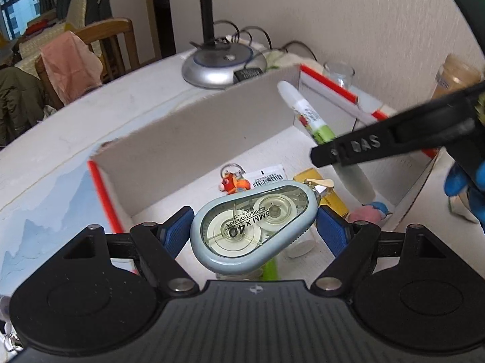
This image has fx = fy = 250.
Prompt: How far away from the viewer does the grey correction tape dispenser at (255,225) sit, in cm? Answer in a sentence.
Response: The z-distance from the camera to the grey correction tape dispenser at (255,225) is 13.7 centimeters.

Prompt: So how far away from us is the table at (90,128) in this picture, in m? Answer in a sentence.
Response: From where the picture was taken, the table at (90,128) is about 0.387 meters away.

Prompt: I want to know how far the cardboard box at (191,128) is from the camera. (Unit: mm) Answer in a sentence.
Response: The distance between the lens and the cardboard box at (191,128) is 265 millimeters.

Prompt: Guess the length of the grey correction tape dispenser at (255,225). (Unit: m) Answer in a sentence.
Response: Measured end to end, the grey correction tape dispenser at (255,225) is approximately 0.072 meters.

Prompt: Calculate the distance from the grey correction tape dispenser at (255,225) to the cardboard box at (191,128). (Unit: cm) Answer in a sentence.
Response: Taking depth into account, the grey correction tape dispenser at (255,225) and the cardboard box at (191,128) are 16.0 centimeters apart.

